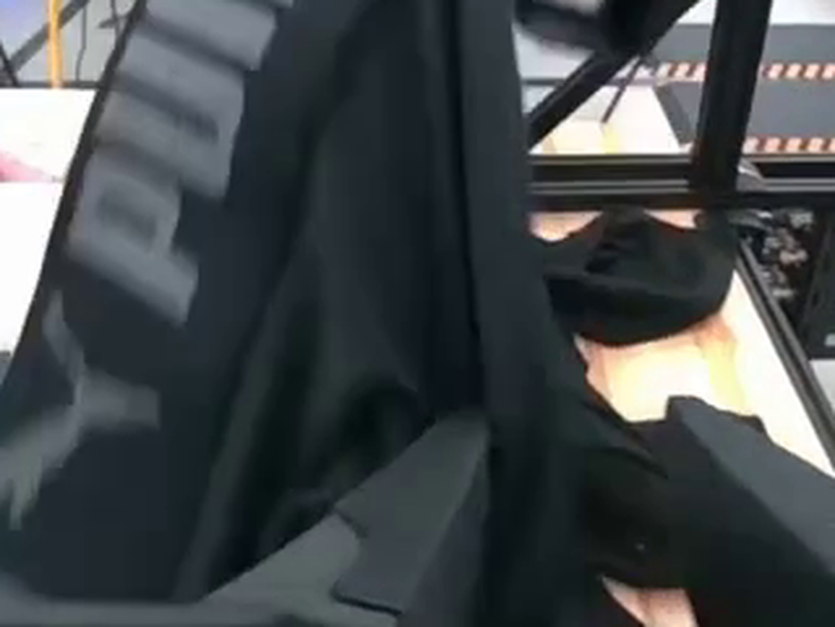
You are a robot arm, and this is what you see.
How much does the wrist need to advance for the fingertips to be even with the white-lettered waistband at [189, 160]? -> 2.7 cm
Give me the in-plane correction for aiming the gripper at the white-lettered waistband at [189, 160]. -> 5.7 cm left; 3.2 cm up
